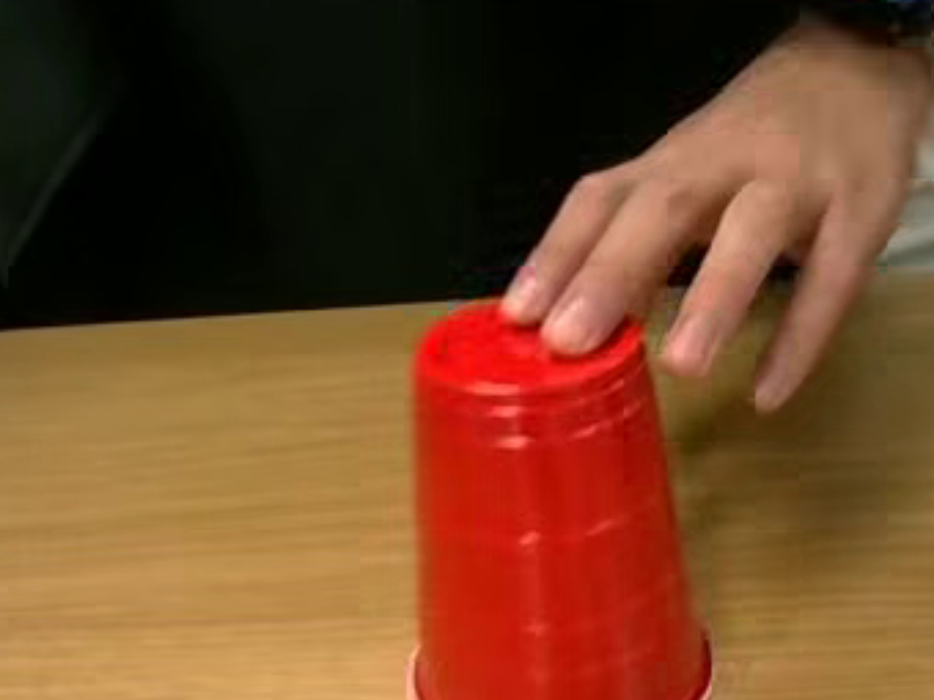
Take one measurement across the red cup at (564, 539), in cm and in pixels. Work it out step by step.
True size ≈ 7.0 cm
Opposite edges: (421, 537), (679, 542)
Apparent size = sqrt((679 - 421)^2 + (542 - 537)^2) = 258 px
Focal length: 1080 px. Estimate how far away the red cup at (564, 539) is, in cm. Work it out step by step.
Distance = focal length * true size / apparent size = 1080 * 7.0 / 258 = 29.3 cm
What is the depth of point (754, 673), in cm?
33.3
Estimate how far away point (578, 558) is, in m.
0.273
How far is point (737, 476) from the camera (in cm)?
43.3
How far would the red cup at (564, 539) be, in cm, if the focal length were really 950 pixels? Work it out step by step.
Distance = focal length * true size / apparent size = 950 * 7.0 / 258 = 25.8 cm
